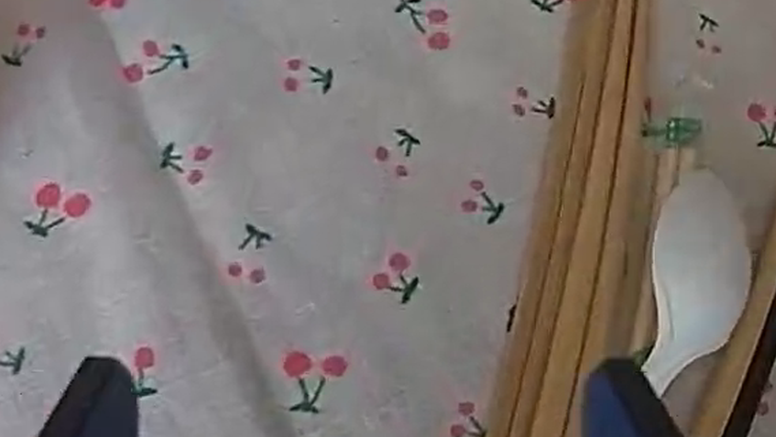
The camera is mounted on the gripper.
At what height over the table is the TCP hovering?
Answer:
Roughly 6.0 cm
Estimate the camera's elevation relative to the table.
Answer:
Roughly 19.3 cm
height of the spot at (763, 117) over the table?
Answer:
Roughly 0.0 cm
